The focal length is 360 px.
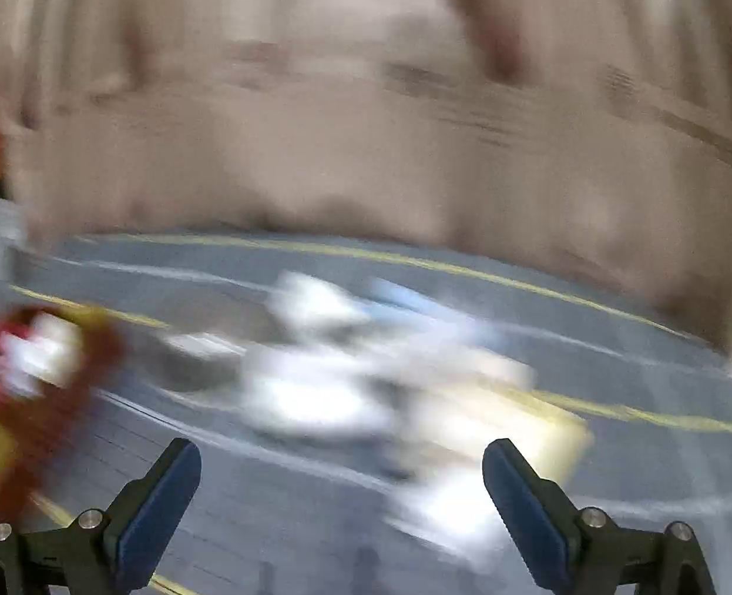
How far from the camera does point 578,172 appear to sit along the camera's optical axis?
0.421m

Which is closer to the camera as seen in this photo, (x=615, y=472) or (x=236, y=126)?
(x=615, y=472)

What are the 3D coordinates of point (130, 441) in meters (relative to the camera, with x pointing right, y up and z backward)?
(-0.172, -0.101, -0.209)

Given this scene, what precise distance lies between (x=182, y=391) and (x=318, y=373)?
0.118 meters

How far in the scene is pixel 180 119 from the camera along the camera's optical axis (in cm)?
45.5

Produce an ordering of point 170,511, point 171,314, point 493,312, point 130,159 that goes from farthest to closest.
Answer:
1. point 130,159
2. point 493,312
3. point 171,314
4. point 170,511

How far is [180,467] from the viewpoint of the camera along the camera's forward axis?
0.084 meters

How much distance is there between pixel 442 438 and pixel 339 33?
485mm

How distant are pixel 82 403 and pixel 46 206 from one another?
0.582m

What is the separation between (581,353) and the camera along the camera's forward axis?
0.352 m

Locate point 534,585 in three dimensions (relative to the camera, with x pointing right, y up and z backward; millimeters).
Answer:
(101, -158, -140)

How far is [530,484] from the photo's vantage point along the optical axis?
77 mm

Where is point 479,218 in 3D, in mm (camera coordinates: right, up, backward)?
(159, 113, -485)

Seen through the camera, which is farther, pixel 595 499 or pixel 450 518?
pixel 595 499

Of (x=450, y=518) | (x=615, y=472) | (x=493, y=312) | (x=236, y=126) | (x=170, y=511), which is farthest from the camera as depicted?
(x=236, y=126)

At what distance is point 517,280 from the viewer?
0.474m

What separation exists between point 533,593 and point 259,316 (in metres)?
0.289

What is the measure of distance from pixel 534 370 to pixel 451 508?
19.3cm

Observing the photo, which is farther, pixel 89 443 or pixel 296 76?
pixel 296 76

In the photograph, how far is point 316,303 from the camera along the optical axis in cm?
32.4

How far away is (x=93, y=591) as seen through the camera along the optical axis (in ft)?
0.108

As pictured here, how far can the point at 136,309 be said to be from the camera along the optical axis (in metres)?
0.367

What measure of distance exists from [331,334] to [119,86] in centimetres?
61.0
